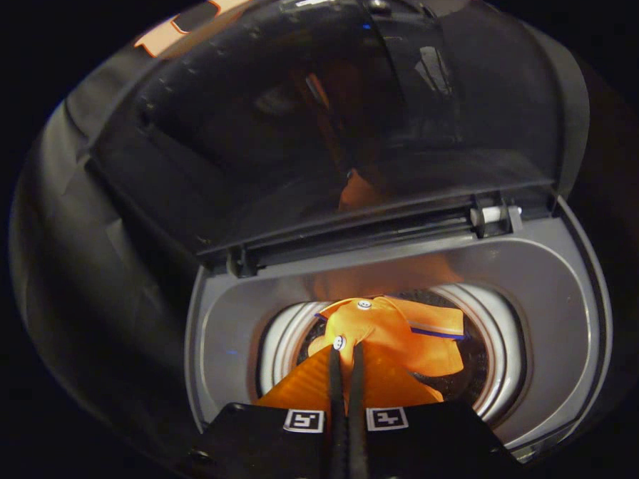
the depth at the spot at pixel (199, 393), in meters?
Maybe 0.174 meters.
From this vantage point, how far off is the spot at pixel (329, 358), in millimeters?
Looks like 114 millimeters.
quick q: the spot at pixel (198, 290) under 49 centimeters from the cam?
yes
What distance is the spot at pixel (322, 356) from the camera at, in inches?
4.6 inches, roughly.
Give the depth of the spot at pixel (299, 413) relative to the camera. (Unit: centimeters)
6.0 centimeters from the camera.
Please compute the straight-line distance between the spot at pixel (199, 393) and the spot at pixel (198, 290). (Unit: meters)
Approximately 0.150 meters.
